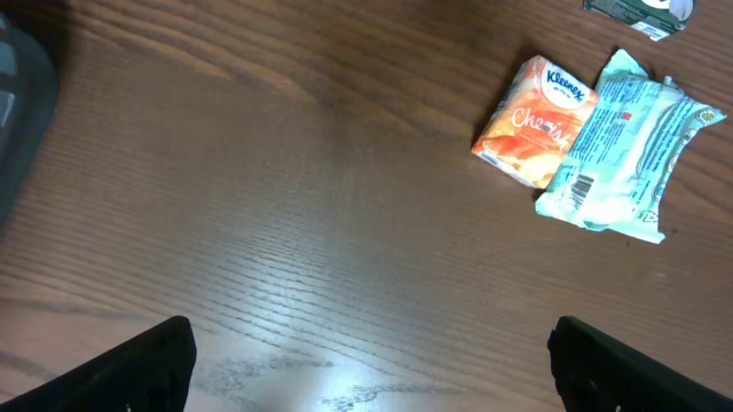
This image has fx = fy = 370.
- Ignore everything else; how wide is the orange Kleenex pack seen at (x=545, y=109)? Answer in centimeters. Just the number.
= 5.4
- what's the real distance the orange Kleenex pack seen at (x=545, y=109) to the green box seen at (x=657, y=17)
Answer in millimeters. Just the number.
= 103
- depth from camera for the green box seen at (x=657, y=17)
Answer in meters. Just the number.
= 0.248
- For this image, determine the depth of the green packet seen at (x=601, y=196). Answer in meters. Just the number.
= 0.248
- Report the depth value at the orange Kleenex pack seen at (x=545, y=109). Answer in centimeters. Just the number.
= 24.0
